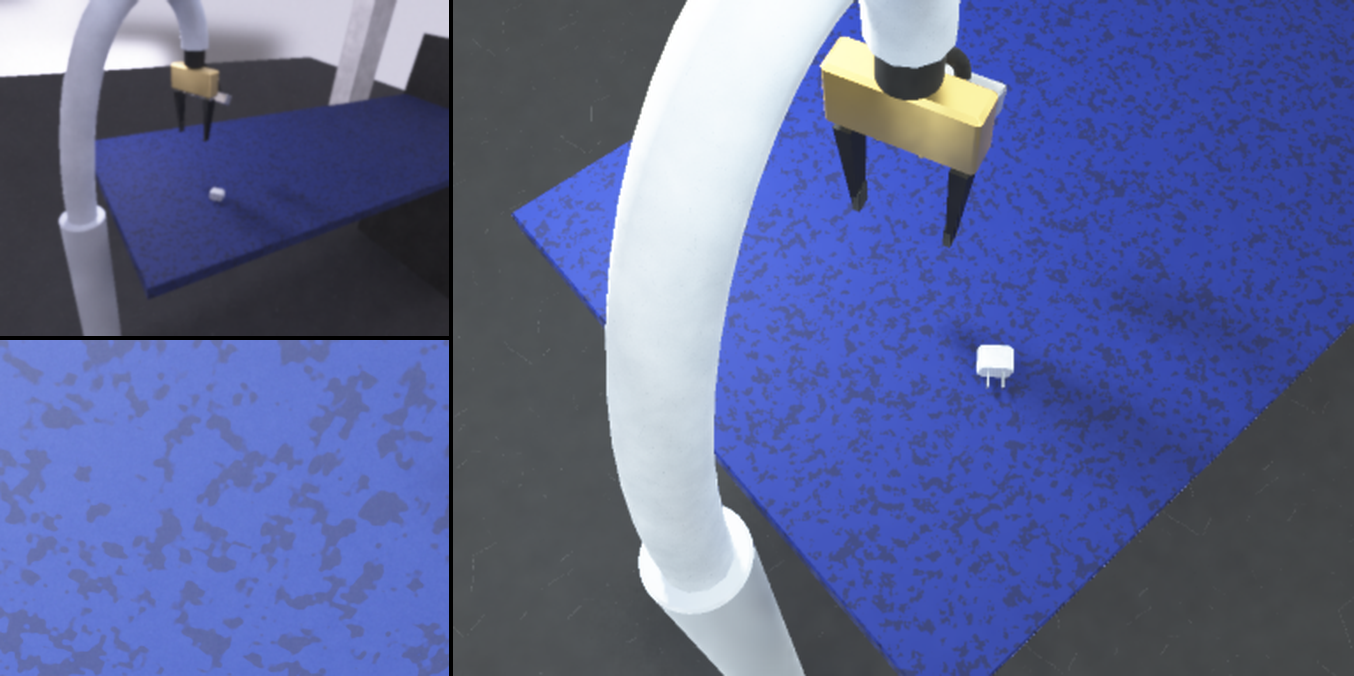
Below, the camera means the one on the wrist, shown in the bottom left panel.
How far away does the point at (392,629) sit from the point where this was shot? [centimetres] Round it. ~23 centimetres.
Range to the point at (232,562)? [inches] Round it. ~9 inches.
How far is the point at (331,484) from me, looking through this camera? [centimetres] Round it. ~21 centimetres.
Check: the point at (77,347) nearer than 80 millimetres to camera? No.
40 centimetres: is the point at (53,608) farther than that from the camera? No.
